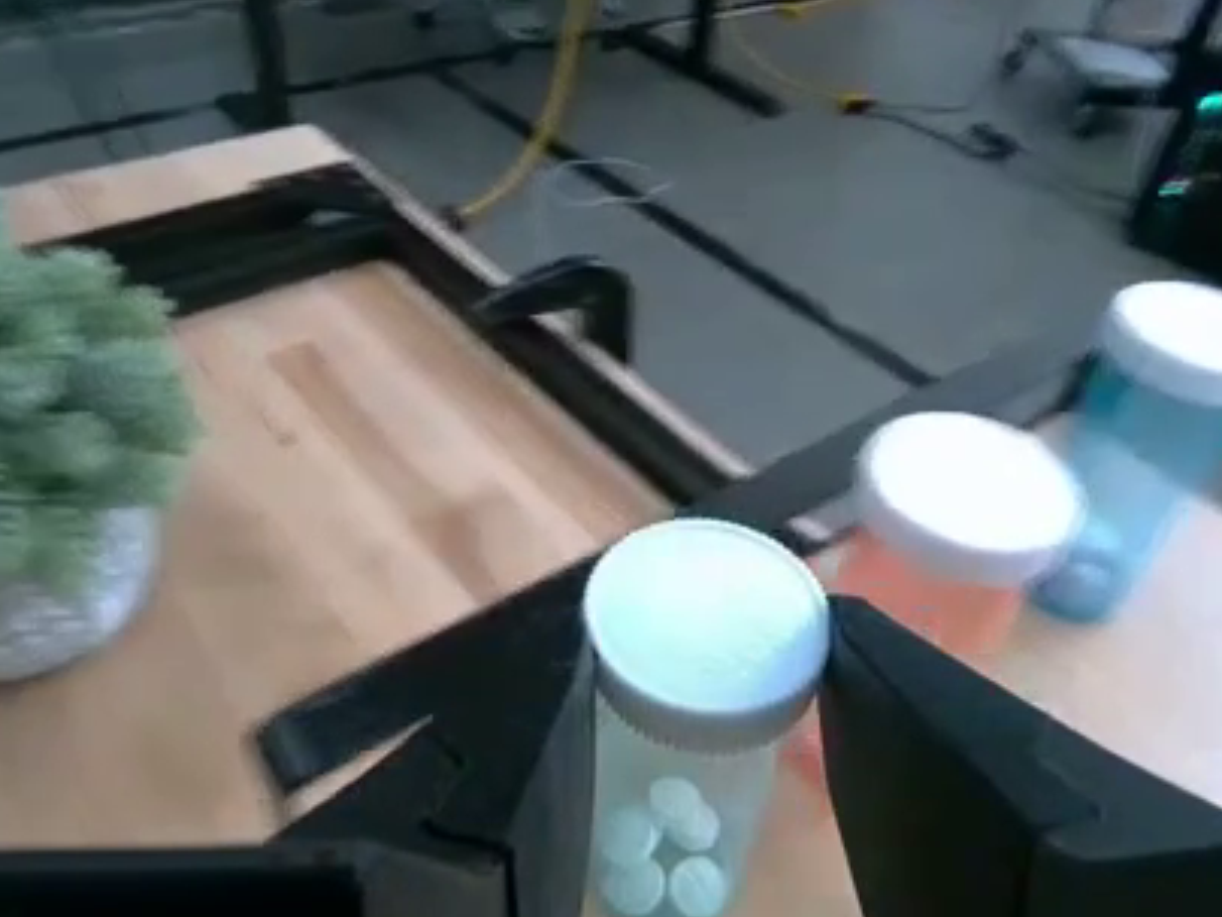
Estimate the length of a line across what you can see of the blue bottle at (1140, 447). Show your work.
Actual size ≈ 2.5 cm
Edges: (1080, 401), (1198, 491)
Size in pixels = sqrt((1198 - 1080)^2 + (491 - 401)^2) = 148 px
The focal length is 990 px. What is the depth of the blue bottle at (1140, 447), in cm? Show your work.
Depth = focal length * actual size / size in pixels = 990 * 2.5 / 148 = 16.7 cm
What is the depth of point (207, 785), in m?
0.305
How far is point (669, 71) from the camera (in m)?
3.040
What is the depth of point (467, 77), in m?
2.891
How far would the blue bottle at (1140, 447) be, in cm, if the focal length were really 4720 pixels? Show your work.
Depth = focal length * actual size / size in pixels = 4720 * 2.5 / 148 = 79.7 cm
